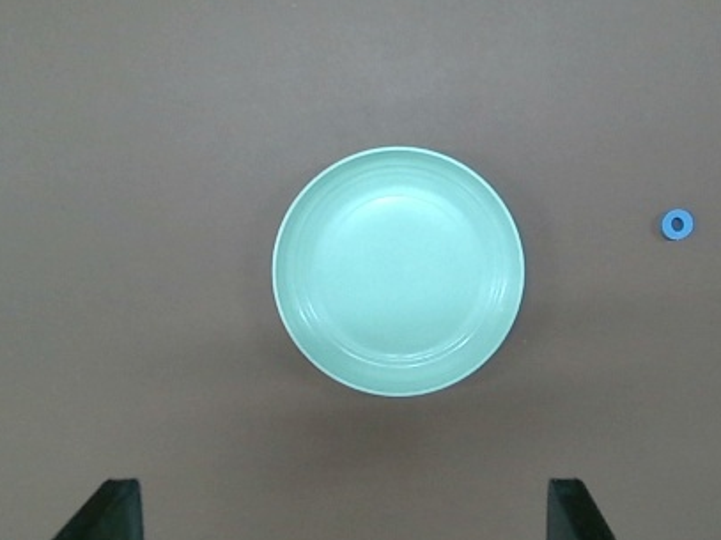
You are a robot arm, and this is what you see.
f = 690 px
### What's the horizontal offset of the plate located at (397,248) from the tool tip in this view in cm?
right 1.6

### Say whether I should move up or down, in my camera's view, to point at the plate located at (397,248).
up

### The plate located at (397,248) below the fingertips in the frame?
no

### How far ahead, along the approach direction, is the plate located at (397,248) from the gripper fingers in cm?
39.7

